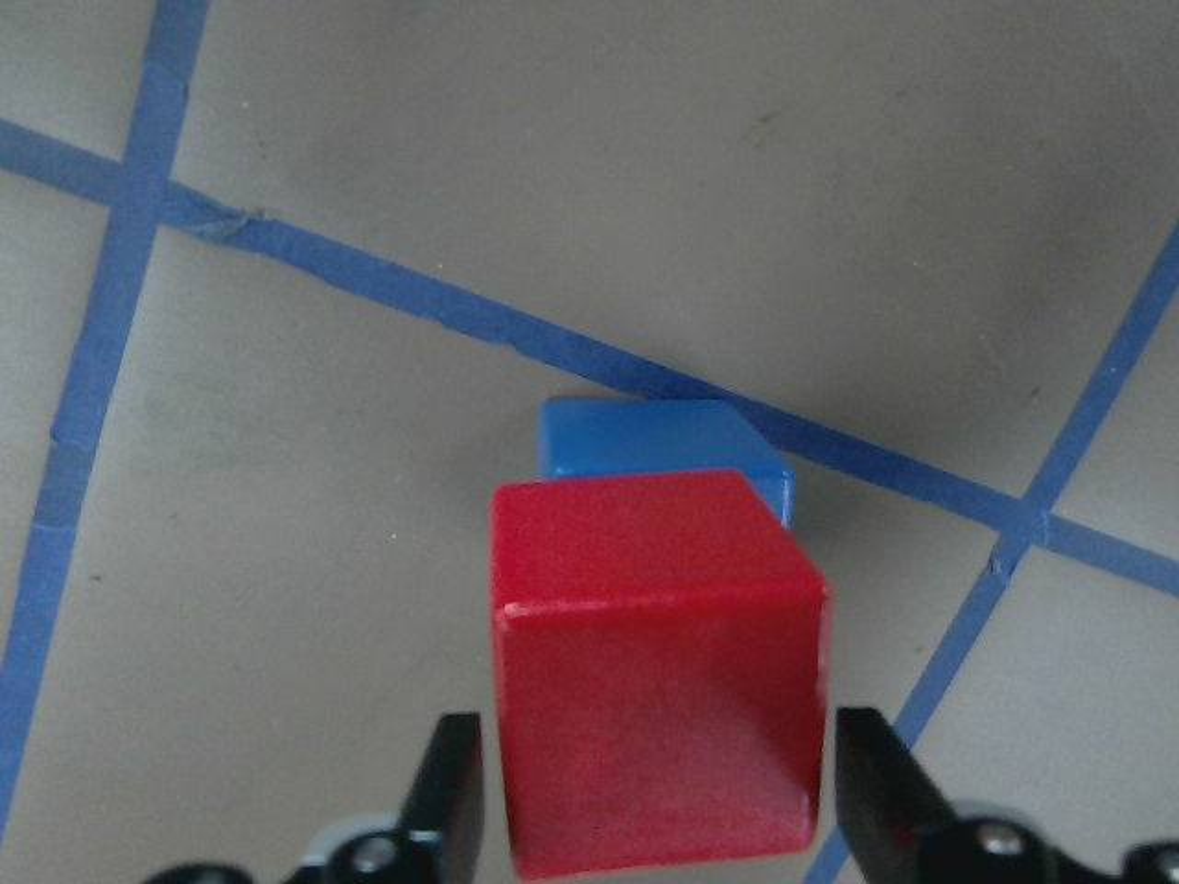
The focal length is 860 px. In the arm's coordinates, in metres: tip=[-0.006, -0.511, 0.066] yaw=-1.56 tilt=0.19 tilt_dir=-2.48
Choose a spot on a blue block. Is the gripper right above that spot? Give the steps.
Blue block: at (592, 437)
Where the gripper would land: (656, 750)
Gap right in the image ≈ -0.006 m
Gap up in the image ≈ 0.050 m
Image right, in the arm's axes = (cos(yaw), sin(yaw)) = (cos(-1.56), sin(-1.56)) = (0.011, -1.000)
Image up, in the arm's axes = (-sin(yaw), cos(yaw)) = (1.000, 0.011)
Move = gap right · image right + gap up · image up = -0.006 · (0.011, -1.000) + 0.050 · (1.000, 0.011) = (0.050, 0.007) m
New position = tip + move = (-0.006, -0.511) + (0.050, 0.007) = (0.044, -0.504) m
Distance to move = √(0.050² + 0.007²) = 0.050 m
Lined up (within 0.02 m)? 0.050 ≥ 0.02, so no
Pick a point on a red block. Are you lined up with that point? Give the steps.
Red block: at (660, 608)
Where the gripper would land: (656, 750)
Gap right in the image ≈ -0.004 m
Gap up in the image ≈ 0.041 m
Image right, in the arm's axes = (cos(yaw), sin(yaw)) = (cos(-1.56), sin(-1.56)) = (0.011, -1.000)
Image up, in the arm's axes = (-sin(yaw), cos(yaw)) = (1.000, 0.011)
Move = gap right · image right + gap up · image up = -0.004 · (0.011, -1.000) + 0.041 · (1.000, 0.011) = (0.041, 0.004) m
New position = tip + move = (-0.006, -0.511) + (0.041, 0.004) = (0.035, -0.507) m
Distance to move = √(0.041² + 0.004²) = 0.041 m
Lined up (within 0.02 m)? 0.041 ≥ 0.02, so no
